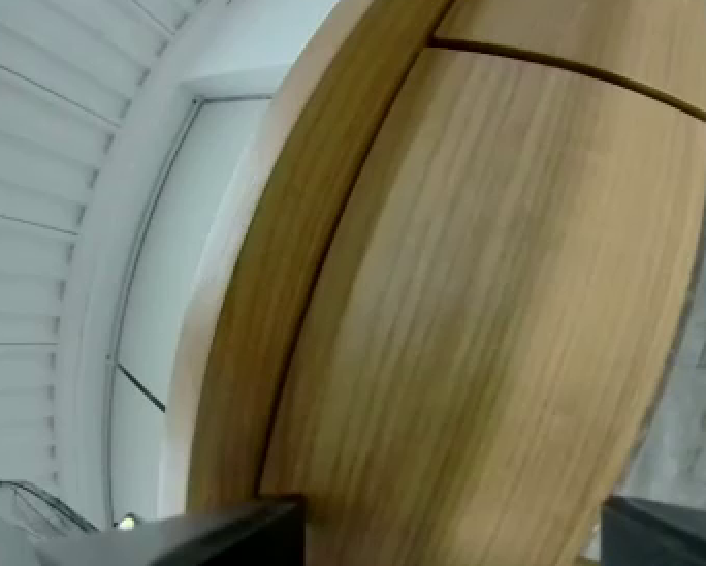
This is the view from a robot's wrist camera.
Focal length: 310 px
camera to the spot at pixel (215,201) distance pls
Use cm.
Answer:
around 171.0 centimetres
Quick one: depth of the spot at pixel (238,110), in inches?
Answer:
around 72.0 inches
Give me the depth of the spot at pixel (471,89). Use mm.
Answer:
around 88 millimetres
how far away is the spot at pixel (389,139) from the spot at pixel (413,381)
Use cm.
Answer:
around 7.1 centimetres
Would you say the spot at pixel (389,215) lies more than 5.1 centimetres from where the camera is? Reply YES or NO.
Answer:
YES
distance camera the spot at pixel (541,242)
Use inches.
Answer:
around 2.7 inches
